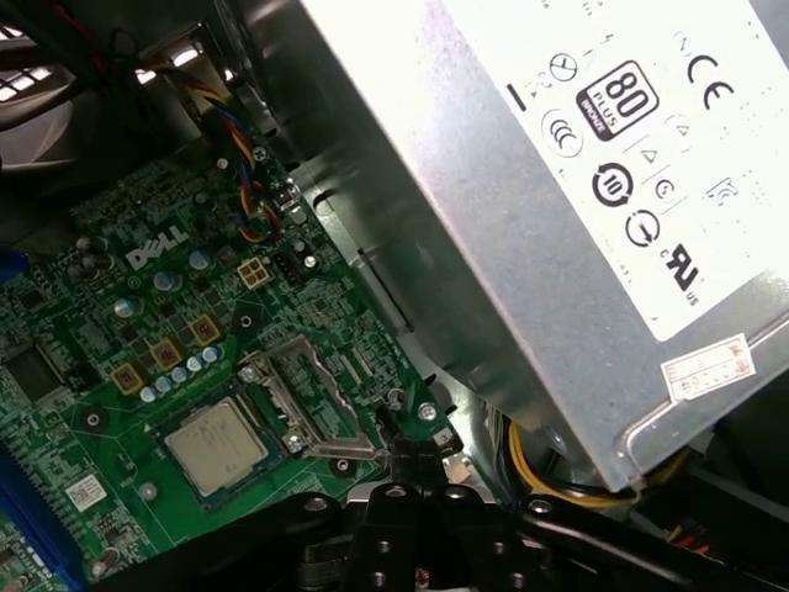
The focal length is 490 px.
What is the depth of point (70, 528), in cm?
20.3
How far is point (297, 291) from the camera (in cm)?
21.2
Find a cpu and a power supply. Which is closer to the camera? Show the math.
Cpu: pixel (216, 445), depth ≈ 20.3 cm
Power supply: pixel (555, 223), depth ≈ 7.4 cm
Compare the depths: 7.4 < 20.3
Answer: power supply
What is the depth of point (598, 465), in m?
0.08
